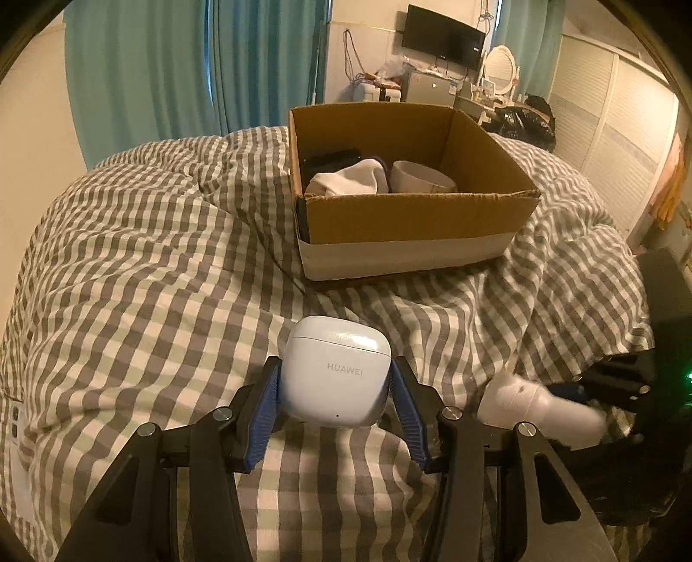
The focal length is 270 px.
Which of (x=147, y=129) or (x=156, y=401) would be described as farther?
(x=147, y=129)

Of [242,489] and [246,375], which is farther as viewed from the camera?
[246,375]

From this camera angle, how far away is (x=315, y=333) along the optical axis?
4.19 inches

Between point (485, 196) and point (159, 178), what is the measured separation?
14.73 inches

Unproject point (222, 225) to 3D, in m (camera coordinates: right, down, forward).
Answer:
(-0.115, -0.067, 0.237)

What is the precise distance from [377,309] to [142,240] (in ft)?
0.695

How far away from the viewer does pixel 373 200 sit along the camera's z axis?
0.530 feet

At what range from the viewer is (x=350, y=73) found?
1.427m

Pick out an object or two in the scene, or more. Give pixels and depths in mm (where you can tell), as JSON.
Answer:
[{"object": "open cardboard box", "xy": [411, 215], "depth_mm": 176}, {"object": "wall monitor", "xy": [443, 34]}, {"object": "checked bedspread", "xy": [151, 259], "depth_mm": 169}, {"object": "phone", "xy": [15, 424]}, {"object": "round mirror", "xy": [501, 65]}, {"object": "pale blue Huawei earbud case", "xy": [335, 368], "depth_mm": 103}]

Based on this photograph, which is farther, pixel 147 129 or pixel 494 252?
pixel 147 129

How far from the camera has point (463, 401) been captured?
0.165 m

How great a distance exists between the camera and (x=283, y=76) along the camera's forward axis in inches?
54.28

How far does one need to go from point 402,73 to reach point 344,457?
210.2 cm

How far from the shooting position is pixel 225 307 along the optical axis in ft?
0.515

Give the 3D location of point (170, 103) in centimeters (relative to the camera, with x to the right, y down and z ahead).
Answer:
(-88.4, -100.5, 90.8)

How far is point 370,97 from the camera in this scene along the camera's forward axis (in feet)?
4.366

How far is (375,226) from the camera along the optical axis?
180 mm

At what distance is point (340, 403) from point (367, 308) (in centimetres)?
12.8
